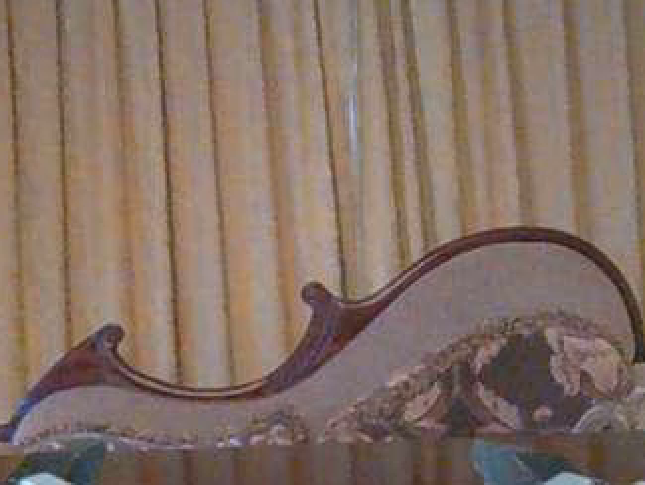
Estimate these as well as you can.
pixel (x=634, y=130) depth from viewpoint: 2.5 m
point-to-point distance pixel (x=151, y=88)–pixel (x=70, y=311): 0.8 m
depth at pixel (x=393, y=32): 2.6 m
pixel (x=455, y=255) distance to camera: 2.0 m
